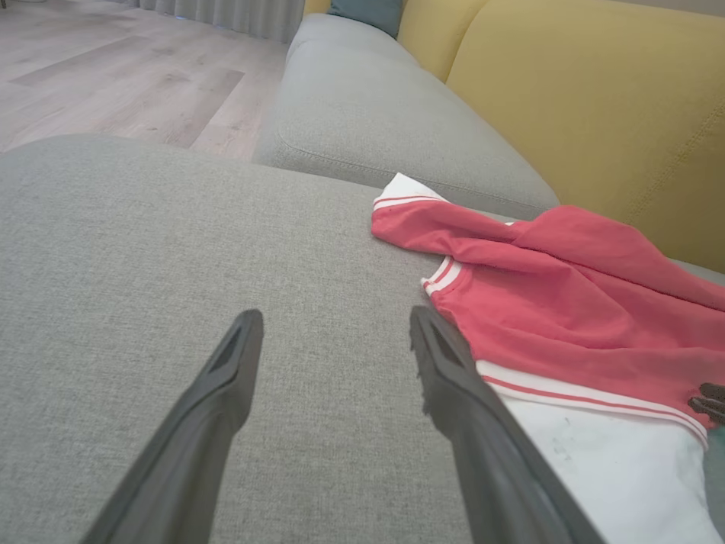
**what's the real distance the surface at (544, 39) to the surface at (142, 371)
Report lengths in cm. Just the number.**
113.9

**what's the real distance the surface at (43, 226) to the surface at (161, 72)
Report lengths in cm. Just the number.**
193.6

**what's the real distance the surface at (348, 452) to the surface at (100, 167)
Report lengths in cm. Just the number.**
32.2

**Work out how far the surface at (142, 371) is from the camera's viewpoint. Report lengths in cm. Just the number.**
17.5

